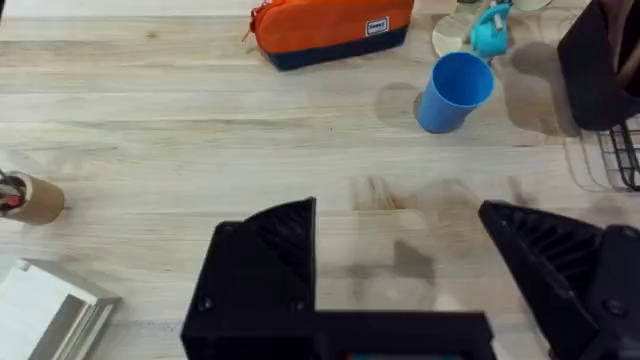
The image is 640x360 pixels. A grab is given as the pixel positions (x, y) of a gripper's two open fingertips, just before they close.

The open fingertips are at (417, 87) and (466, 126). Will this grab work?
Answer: Yes

